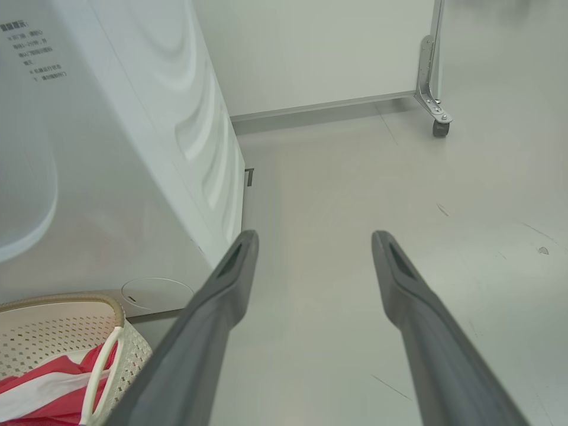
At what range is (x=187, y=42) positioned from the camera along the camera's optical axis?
18.76 inches

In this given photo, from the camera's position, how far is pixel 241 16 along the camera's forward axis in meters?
0.72

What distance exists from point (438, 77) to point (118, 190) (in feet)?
2.97

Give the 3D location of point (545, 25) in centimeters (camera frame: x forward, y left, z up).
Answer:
(130.2, -130.2, 93.8)

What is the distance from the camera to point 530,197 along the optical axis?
1.958ft

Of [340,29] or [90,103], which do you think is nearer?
[90,103]

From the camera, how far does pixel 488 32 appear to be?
136.1cm

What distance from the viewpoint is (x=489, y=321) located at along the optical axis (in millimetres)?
438

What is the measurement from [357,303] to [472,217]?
32.2 cm

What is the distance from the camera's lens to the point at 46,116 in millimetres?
260

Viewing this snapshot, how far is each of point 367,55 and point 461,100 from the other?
0.39 meters

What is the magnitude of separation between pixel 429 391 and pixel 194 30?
627mm

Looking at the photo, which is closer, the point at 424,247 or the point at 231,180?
the point at 424,247

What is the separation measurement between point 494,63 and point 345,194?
98.1cm

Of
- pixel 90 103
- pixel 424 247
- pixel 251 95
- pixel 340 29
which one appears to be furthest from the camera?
pixel 251 95

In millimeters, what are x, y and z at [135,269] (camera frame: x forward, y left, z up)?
(423, 210, -80)

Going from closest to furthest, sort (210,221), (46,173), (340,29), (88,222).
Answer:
(46,173) < (88,222) < (210,221) < (340,29)

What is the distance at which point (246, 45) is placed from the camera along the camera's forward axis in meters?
0.77

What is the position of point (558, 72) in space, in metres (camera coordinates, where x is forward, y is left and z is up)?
(0.964, -1.007, 0.518)

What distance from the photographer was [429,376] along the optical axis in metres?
0.06

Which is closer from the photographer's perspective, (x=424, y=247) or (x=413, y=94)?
(x=424, y=247)

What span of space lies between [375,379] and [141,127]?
441 millimetres

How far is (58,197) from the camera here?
1.058 feet
